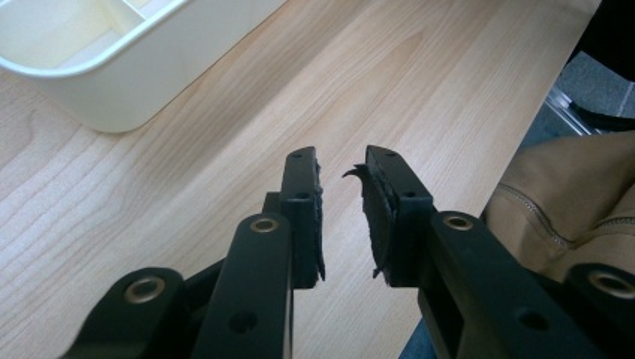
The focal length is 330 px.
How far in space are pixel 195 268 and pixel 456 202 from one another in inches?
7.17

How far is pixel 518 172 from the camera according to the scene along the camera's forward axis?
280 millimetres

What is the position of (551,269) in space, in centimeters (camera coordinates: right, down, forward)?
(17.9, 6.9, 24.4)

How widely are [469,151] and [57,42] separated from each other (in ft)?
0.910

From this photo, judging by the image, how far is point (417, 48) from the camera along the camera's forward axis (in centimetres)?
26.2

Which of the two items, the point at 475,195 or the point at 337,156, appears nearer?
the point at 337,156

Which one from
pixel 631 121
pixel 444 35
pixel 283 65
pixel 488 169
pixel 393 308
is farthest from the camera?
pixel 631 121

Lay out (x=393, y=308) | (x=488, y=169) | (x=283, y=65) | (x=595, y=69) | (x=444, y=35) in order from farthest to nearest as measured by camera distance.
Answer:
(x=595, y=69) > (x=444, y=35) > (x=488, y=169) > (x=283, y=65) > (x=393, y=308)

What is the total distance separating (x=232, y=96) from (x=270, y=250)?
0.554 ft

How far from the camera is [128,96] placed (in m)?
0.156

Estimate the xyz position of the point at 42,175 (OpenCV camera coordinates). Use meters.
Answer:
(-0.149, -0.002, 0.175)

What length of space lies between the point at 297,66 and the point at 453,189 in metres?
0.145

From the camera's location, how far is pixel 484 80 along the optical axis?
0.273 meters

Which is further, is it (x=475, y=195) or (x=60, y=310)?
(x=475, y=195)

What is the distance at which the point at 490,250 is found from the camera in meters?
0.064

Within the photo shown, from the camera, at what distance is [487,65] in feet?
0.911

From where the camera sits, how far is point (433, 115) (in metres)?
0.250

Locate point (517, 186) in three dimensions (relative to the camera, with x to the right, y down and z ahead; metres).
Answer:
(0.170, 0.006, 0.272)

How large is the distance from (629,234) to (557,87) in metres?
1.233

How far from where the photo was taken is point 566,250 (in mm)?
253

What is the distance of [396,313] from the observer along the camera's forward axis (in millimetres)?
206

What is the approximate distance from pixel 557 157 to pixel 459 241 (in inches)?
11.42

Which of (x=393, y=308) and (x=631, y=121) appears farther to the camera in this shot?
(x=631, y=121)
